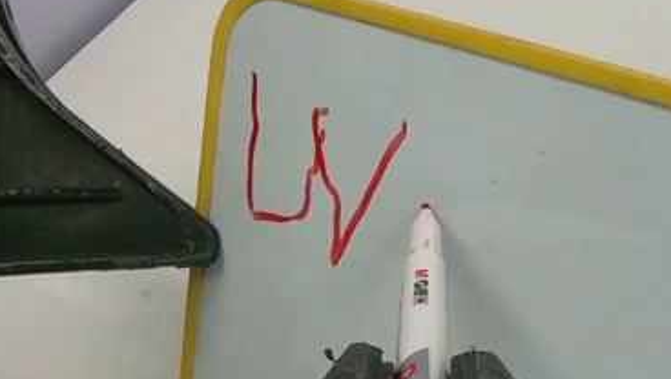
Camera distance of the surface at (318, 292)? Approx. 253 mm.
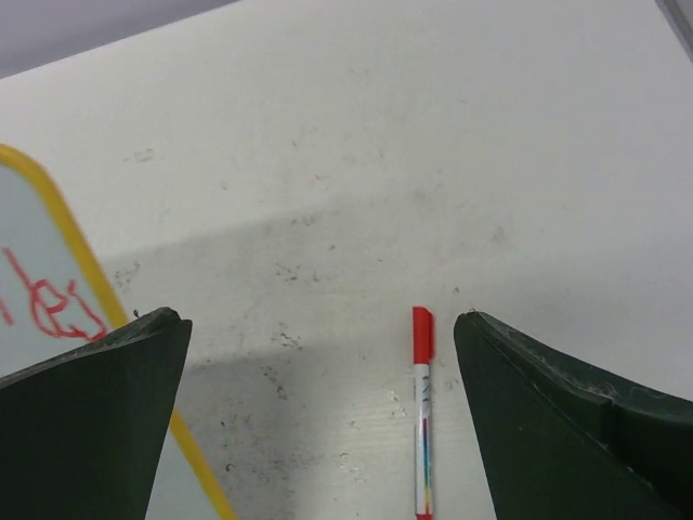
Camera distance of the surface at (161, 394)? Approx. 123 mm.
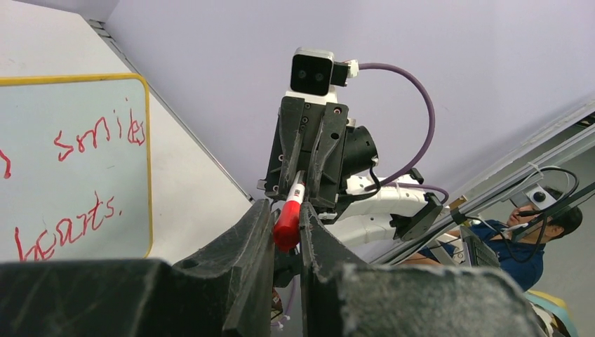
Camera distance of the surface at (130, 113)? Approx. 372 mm.
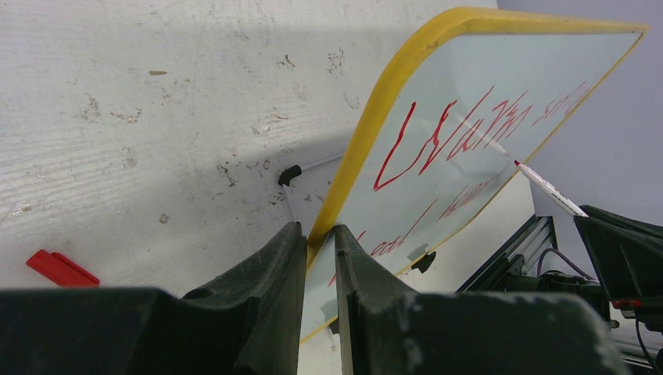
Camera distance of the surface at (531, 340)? Approx. 30 mm.
